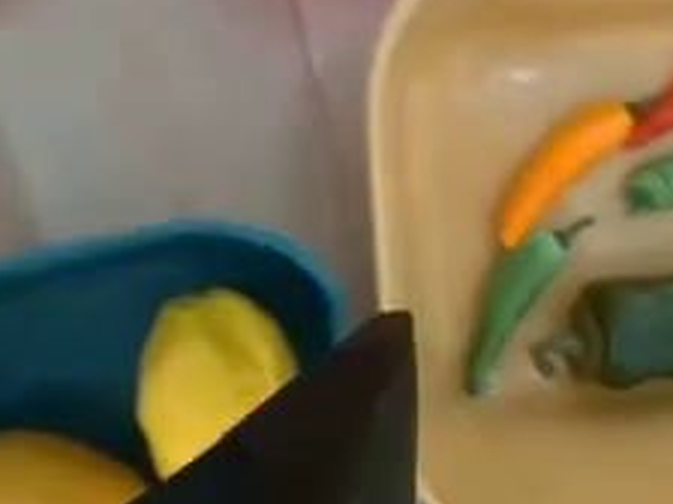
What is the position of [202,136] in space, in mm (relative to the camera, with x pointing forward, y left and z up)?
(302, 39, 35)

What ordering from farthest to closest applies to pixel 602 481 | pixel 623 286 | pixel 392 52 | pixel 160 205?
pixel 160 205 → pixel 623 286 → pixel 602 481 → pixel 392 52

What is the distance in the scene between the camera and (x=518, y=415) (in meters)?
0.295

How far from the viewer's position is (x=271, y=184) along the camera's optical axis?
304 mm

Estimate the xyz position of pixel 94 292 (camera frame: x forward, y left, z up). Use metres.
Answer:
(0.305, 0.071, -0.012)

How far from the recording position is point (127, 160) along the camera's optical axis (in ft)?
0.994

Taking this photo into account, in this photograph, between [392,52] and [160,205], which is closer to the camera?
[392,52]

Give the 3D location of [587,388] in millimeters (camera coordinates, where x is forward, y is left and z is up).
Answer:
(288, -75, -41)

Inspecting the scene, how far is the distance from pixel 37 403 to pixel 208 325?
0.076m

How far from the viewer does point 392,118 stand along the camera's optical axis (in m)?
0.246

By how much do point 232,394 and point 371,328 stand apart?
169 millimetres

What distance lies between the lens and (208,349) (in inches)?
10.42

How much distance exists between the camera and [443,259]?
301 millimetres

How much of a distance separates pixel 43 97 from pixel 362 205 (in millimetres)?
99

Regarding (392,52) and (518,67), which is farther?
(518,67)

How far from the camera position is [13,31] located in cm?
29.7

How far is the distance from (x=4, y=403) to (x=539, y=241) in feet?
0.548

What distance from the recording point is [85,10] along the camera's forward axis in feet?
0.972

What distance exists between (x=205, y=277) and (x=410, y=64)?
9.1cm

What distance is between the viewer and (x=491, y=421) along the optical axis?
11.50 inches

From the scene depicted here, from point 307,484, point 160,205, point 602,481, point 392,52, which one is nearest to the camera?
point 307,484

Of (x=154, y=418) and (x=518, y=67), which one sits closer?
(x=154, y=418)

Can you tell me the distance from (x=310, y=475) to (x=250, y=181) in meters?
0.237
